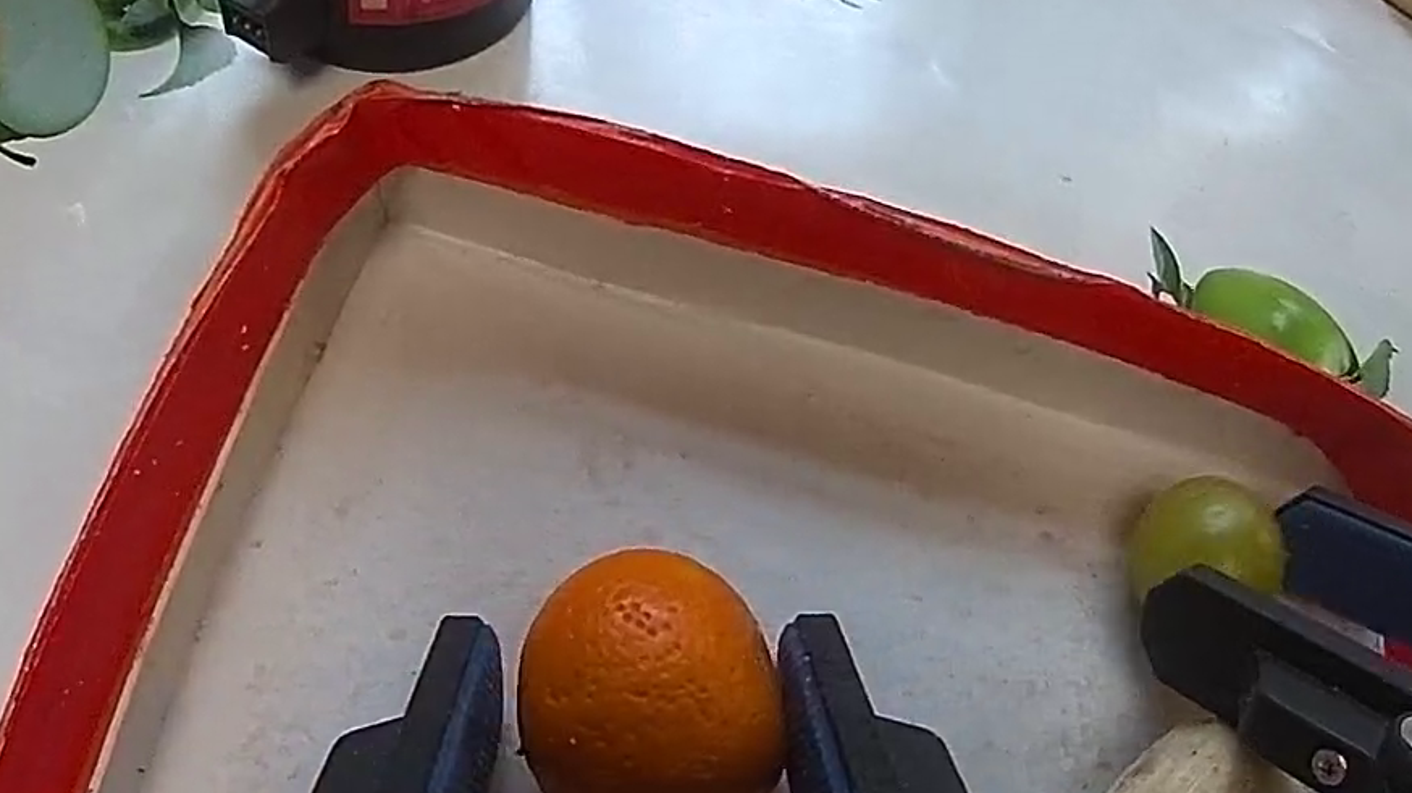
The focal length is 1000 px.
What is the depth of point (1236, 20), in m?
0.246
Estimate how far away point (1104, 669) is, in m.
0.141
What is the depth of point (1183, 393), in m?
0.152
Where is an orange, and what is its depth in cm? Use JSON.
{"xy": [645, 680], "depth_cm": 10.3}
